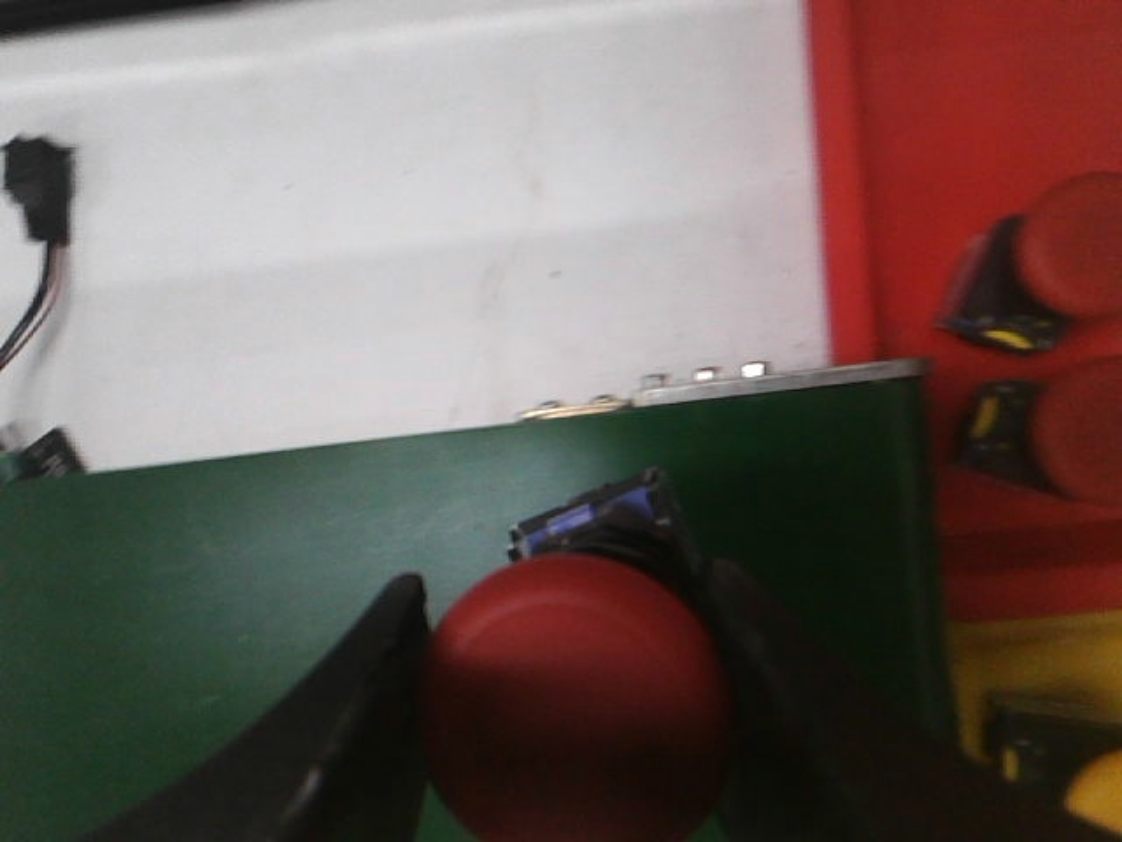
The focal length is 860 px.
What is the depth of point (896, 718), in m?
0.076
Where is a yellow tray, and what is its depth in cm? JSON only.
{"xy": [1035, 655], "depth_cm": 27.6}
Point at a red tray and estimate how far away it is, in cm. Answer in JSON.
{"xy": [947, 176], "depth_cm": 30.1}
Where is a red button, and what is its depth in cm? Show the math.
Location: (577, 711)
Endpoints: (425, 697), (730, 697)
Size in the image = 730 − 425 = 305 px
Real size ≈ 3.2 cm
Distance from the camera = focal length × real size ÷ size in the image = 860 × 3.2 ÷ 305 = 9.0 cm
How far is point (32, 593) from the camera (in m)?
0.254
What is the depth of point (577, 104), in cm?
32.3
